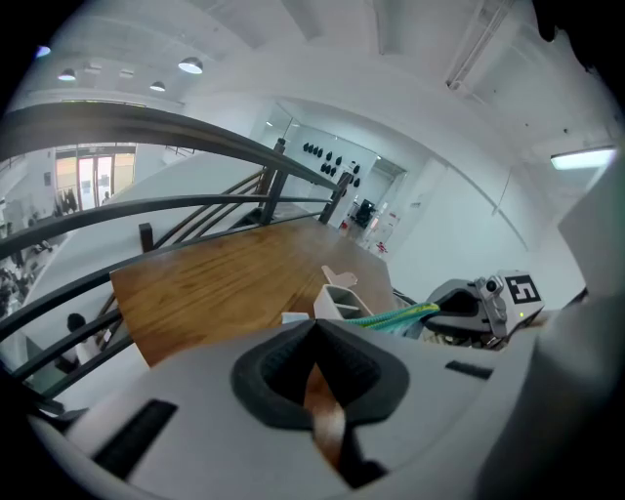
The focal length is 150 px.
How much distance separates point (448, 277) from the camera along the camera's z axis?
74.43 inches

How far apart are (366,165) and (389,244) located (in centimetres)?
236.7

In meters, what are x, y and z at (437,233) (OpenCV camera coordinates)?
(1.861, -0.204, 1.827)

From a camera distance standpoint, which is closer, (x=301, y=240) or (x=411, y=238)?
(x=301, y=240)

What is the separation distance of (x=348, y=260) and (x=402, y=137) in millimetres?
3082

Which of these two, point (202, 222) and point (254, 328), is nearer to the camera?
point (254, 328)

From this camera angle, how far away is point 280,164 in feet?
2.08

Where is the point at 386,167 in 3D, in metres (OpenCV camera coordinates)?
(2.204, -2.430, 3.867)

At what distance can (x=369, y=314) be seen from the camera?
0.28 metres

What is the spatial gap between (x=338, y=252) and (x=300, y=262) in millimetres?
261

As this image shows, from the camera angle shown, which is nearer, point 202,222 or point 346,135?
point 202,222

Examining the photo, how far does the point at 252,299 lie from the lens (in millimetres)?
283

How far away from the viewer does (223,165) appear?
1786mm

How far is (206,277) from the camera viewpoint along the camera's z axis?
0.27 metres

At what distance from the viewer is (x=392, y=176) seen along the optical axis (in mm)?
4243

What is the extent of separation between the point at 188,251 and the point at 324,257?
1.478 ft

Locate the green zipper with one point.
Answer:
(395, 316)

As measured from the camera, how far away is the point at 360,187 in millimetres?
3810
